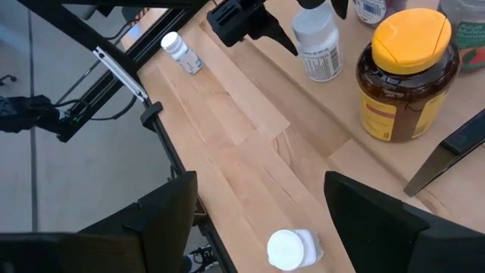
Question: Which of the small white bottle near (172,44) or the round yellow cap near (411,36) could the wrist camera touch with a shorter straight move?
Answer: the round yellow cap

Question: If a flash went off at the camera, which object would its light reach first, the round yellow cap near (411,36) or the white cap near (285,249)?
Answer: the round yellow cap

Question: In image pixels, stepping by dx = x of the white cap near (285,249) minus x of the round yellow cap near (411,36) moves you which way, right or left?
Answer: left

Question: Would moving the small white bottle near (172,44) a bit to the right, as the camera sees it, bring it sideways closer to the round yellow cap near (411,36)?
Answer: yes

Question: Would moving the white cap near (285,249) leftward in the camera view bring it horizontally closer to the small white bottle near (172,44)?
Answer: yes

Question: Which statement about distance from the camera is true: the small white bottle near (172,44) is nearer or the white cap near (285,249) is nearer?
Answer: the white cap is nearer

